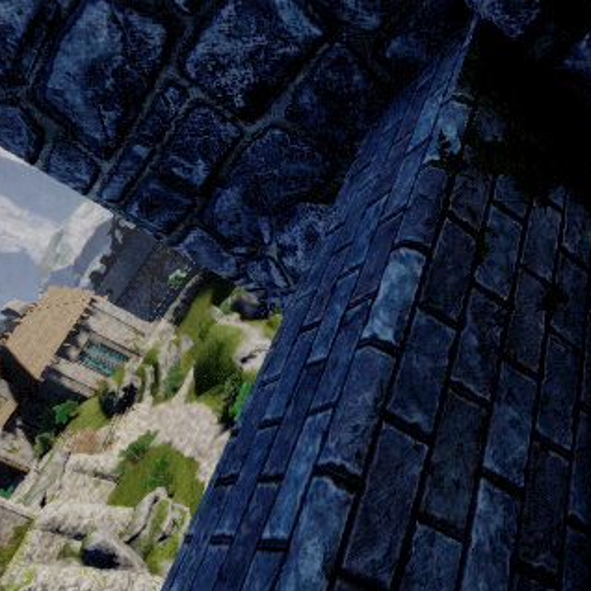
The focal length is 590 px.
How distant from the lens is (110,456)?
37259mm

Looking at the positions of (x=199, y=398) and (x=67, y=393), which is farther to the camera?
(x=67, y=393)

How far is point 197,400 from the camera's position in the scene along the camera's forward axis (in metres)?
34.0

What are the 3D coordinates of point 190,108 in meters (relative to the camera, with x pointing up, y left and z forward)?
(1.16, 0.64, 3.61)

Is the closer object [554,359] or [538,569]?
[538,569]

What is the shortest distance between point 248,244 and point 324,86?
1.48m

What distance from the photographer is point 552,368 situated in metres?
2.15

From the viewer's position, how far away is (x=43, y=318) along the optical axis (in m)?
48.3

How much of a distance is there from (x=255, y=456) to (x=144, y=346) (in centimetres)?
4944

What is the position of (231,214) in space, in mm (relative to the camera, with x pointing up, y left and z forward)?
(589, 434, 4222)

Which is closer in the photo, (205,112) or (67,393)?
(205,112)

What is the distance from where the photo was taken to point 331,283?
246 centimetres

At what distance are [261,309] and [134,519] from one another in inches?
496

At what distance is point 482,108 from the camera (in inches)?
92.4

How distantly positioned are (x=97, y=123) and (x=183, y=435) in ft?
98.8

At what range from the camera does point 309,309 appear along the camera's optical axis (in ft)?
8.33

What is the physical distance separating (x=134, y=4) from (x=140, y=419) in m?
39.6

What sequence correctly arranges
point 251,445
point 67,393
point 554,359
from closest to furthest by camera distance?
point 554,359 < point 251,445 < point 67,393

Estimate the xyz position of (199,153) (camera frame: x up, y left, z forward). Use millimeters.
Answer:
(939, 612, 3868)

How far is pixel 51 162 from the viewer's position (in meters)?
4.27

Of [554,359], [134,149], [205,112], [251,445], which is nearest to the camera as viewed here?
[554,359]

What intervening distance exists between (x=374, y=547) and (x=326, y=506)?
0.54ft

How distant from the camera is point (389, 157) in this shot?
267 cm
